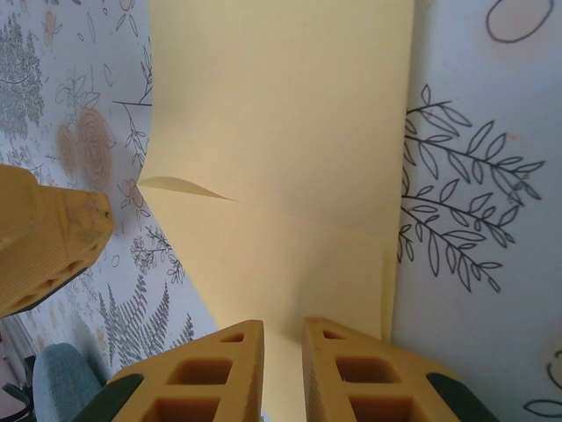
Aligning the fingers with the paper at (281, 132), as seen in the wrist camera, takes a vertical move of 5.1 cm up.
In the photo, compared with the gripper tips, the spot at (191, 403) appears lower.
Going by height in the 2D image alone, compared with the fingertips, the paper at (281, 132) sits higher.
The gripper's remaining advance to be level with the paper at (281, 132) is 2.0 cm.
